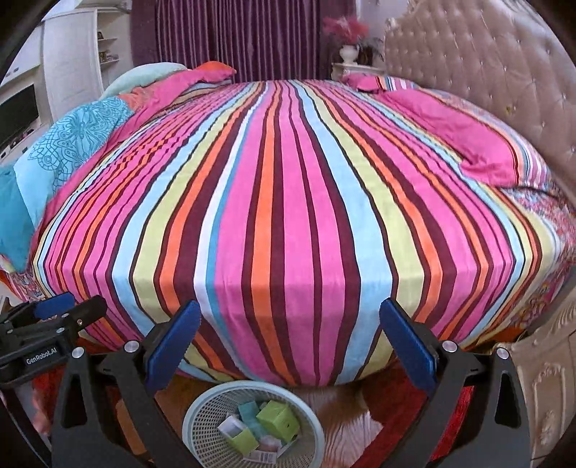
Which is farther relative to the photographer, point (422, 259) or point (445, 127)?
point (445, 127)

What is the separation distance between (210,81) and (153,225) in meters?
1.120

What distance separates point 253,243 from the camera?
21.1 cm

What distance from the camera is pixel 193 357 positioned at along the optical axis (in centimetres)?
26.5

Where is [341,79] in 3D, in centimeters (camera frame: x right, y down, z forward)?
(35.6, -112.6, 125.0)

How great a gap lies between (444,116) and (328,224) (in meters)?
0.596

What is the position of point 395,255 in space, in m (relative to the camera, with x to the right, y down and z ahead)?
(0.103, 0.017, 0.201)

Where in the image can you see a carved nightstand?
[540, 377]

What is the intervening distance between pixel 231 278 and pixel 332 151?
265 mm

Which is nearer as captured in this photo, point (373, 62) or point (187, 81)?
point (187, 81)

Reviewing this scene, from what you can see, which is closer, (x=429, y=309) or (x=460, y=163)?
(x=429, y=309)

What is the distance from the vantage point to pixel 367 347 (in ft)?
0.793

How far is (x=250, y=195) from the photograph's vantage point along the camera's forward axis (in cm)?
25.9

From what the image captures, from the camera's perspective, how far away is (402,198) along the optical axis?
25.4 centimetres

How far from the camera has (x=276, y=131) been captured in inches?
16.33

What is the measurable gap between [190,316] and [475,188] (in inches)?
17.17

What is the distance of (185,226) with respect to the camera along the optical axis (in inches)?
8.91

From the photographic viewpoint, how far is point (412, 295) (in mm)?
191
